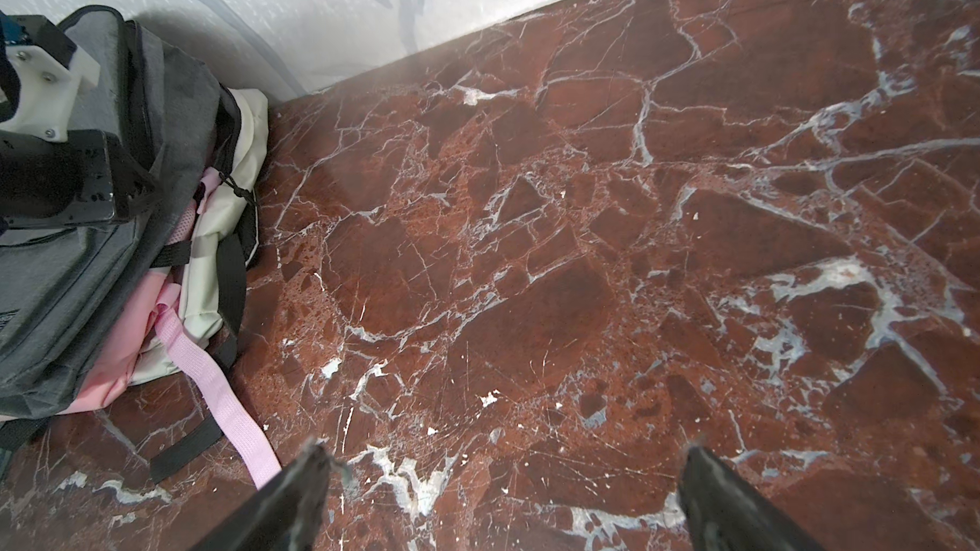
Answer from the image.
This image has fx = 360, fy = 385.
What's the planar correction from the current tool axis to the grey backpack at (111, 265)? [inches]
left by 14.5 inches, down by 2.8 inches

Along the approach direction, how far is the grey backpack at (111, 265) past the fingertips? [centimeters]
about 23.2 centimeters

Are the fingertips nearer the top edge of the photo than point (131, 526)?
yes

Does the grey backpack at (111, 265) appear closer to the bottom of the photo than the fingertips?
no

